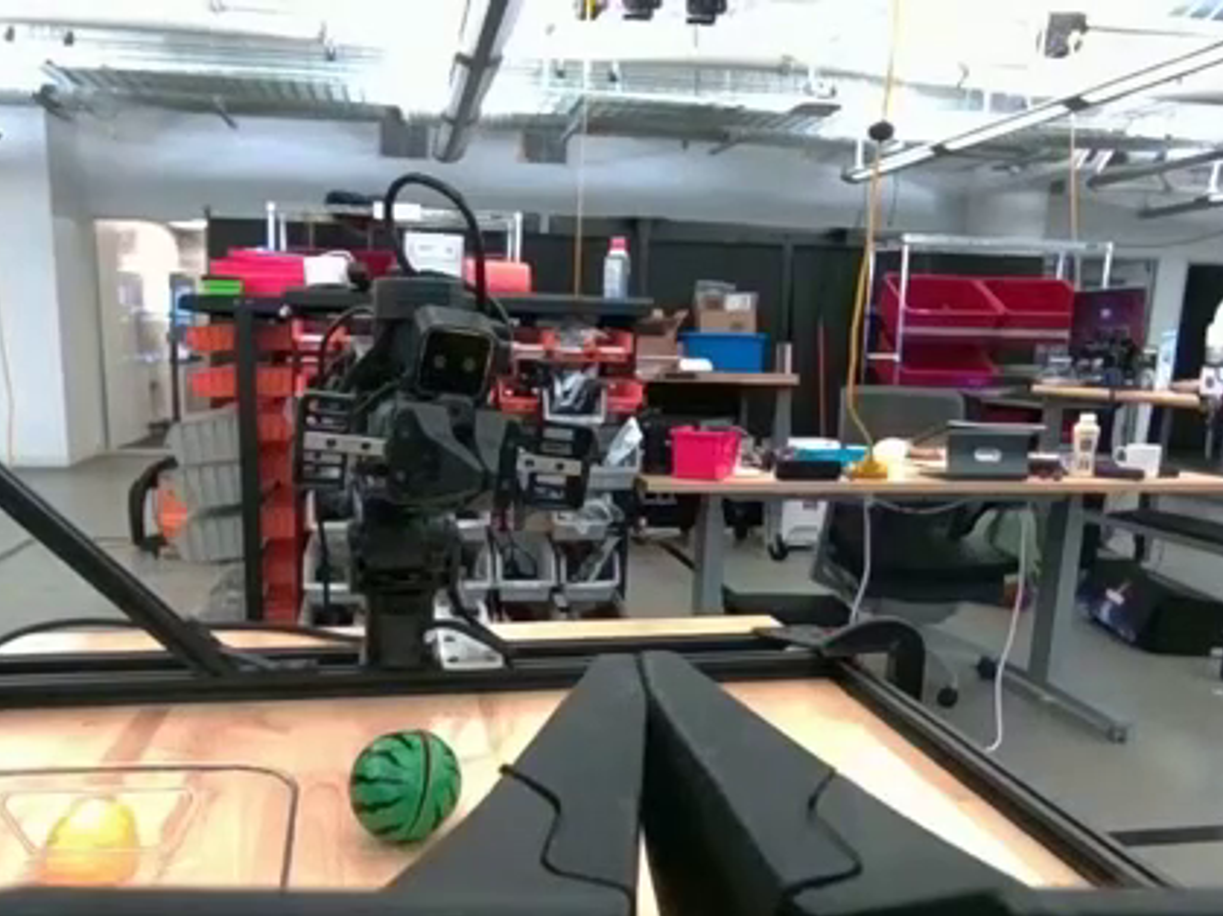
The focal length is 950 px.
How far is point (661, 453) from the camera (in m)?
2.731
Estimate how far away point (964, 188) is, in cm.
533.2
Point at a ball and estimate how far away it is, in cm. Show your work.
Position in the image: (404, 774)
Endpoints: (351, 786), (459, 786)
Apparent size = 459 - 351 = 108 px
Actual size ~ 6.1 cm
Depth = focal length * actual size / apparent size = 950 * 6.1 / 108 = 53.7 cm
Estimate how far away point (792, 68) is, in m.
4.743
